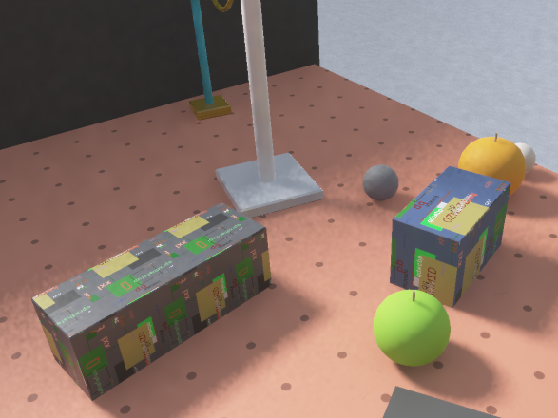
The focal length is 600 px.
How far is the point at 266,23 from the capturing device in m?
1.040

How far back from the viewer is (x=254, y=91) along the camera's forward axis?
2.216 ft

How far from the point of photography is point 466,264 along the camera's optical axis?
0.541 meters

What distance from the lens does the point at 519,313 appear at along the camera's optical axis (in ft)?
1.760

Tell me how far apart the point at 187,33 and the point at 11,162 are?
0.332 meters

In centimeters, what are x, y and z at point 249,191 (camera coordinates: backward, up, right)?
(-72.3, 2.1, -3.5)

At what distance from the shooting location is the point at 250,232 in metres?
0.552

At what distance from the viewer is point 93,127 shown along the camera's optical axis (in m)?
0.946

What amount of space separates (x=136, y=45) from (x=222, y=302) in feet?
1.760

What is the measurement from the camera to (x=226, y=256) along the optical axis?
53.6cm

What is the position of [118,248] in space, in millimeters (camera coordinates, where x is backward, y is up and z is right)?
(-669, -43, -175)

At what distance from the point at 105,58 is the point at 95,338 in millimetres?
570

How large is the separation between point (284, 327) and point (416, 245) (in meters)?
0.141

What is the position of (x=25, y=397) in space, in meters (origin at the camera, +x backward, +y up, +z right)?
(-0.501, -0.154, -0.206)

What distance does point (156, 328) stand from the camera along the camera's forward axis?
1.671 feet

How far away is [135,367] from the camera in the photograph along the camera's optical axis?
1.671 feet

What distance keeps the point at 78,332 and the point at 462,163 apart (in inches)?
17.72

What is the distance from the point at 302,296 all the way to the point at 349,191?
0.660 feet
